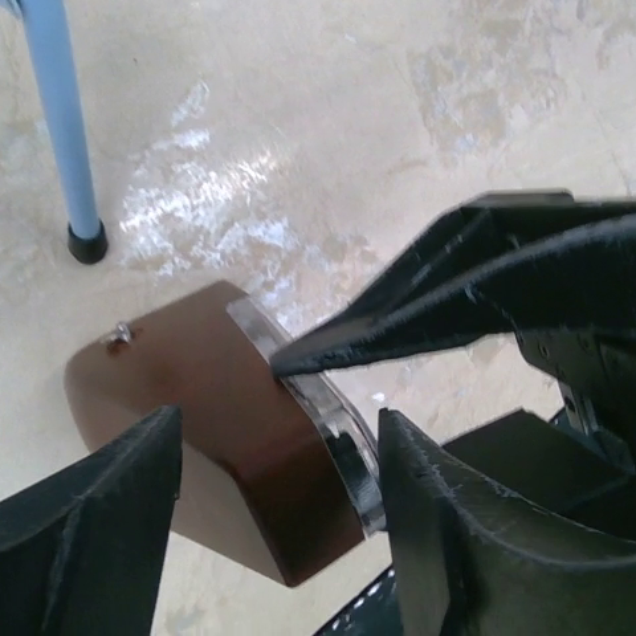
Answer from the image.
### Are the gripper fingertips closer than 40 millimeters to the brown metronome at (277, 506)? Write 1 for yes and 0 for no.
1

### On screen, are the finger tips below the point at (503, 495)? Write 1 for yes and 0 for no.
0

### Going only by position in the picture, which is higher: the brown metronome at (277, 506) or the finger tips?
the finger tips

